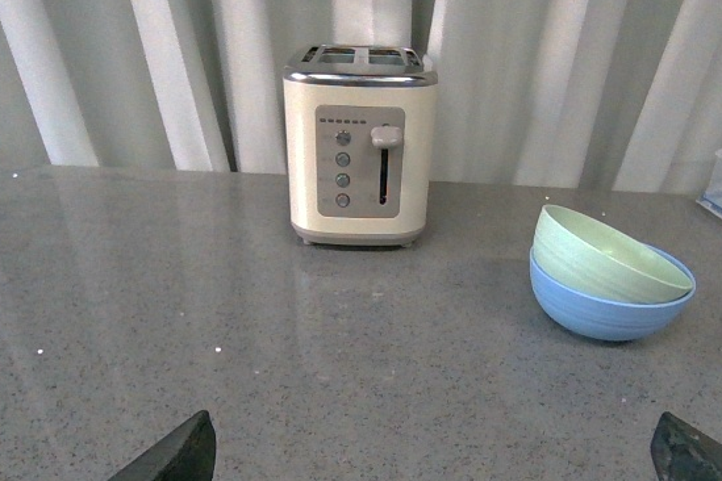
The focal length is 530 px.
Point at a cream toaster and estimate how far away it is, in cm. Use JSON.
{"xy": [358, 101], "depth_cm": 48.6}
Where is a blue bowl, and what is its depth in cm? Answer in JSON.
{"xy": [597, 318], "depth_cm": 41.3}
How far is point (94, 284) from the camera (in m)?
0.498
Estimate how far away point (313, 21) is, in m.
0.677
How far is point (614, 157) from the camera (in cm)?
78.2
